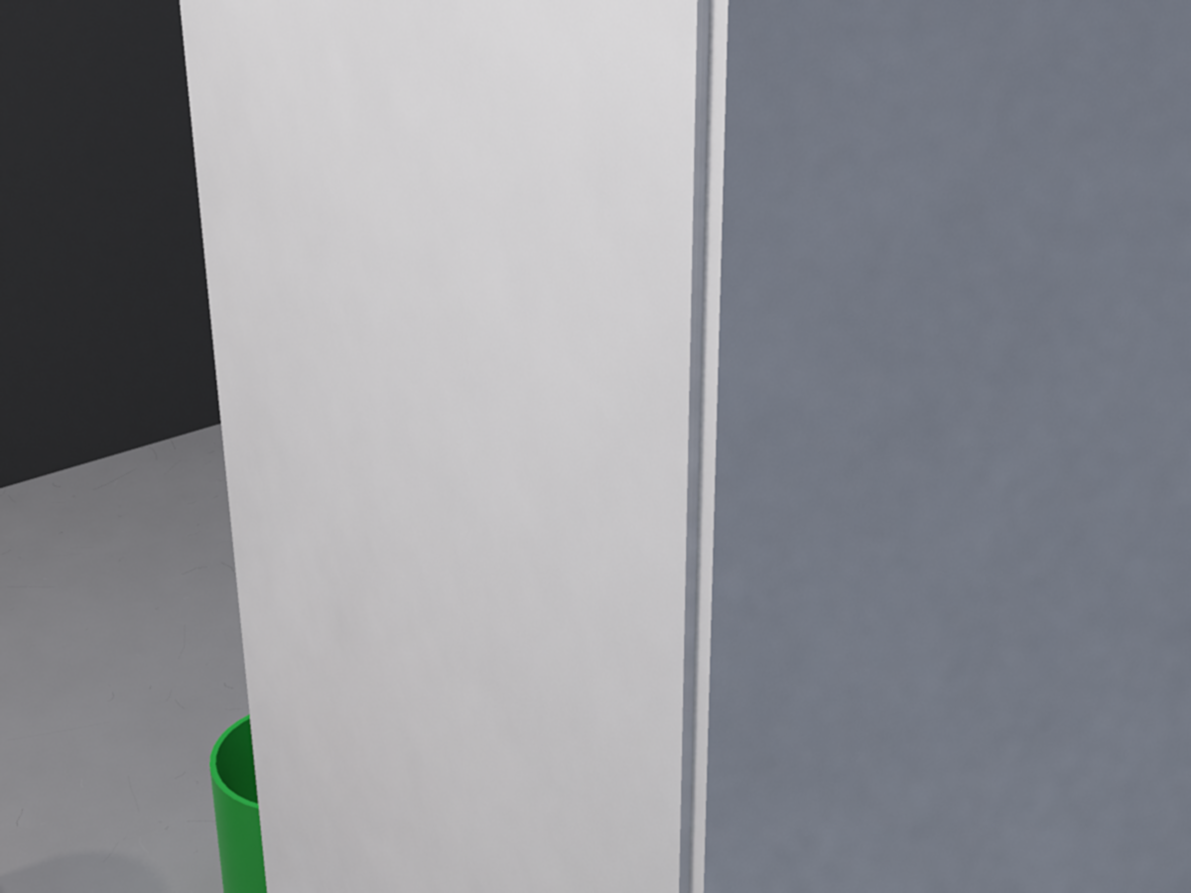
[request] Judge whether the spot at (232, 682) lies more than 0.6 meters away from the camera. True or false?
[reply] True.
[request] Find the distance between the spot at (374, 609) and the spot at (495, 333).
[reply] Around 0.19 meters.
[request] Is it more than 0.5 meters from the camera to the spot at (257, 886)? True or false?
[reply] True.
